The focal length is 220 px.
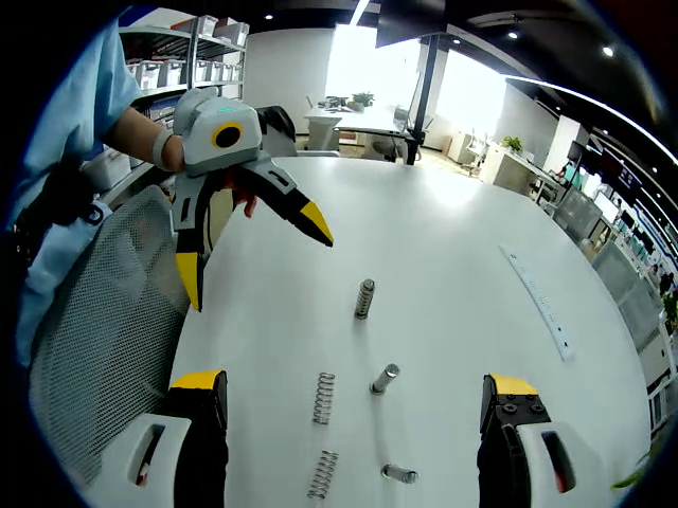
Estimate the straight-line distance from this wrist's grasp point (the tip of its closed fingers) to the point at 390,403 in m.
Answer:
0.11

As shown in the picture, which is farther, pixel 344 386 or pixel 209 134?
pixel 344 386

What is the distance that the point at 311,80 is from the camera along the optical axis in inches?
115.11

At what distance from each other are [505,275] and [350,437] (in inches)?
15.14

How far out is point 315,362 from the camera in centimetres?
22.0

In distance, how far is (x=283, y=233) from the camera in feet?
1.20

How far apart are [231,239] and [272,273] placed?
115mm

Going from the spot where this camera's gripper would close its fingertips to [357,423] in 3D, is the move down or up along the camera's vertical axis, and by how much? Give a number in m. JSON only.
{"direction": "down", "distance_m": 0.086}

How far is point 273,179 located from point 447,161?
4547mm

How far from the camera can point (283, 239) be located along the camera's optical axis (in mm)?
354

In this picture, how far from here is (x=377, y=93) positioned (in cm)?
307.2

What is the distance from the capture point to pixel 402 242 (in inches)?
15.08

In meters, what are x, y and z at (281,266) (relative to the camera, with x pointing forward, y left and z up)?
(0.311, 0.097, 0.005)

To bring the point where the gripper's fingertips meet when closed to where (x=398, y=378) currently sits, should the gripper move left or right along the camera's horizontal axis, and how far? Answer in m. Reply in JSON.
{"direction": "right", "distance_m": 0.049}

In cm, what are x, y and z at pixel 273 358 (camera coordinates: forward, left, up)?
(21.6, 8.0, -9.4)

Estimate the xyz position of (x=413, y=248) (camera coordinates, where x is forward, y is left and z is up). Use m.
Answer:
(0.377, -0.111, 0.037)

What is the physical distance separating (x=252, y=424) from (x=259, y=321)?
121 millimetres

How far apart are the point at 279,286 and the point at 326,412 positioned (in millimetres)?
169

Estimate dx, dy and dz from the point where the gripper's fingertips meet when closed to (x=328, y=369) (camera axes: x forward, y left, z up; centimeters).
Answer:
(9.2, 2.5, -4.3)

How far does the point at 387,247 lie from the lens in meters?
0.37

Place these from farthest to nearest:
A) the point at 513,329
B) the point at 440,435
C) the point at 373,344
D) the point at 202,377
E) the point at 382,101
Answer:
the point at 382,101 → the point at 513,329 → the point at 373,344 → the point at 440,435 → the point at 202,377

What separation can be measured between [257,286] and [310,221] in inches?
4.95

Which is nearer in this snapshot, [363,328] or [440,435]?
[440,435]

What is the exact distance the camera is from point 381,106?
3.24 metres

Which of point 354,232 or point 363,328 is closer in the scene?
point 363,328

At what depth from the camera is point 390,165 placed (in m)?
0.69

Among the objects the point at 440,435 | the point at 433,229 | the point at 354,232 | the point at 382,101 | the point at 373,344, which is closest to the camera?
the point at 440,435
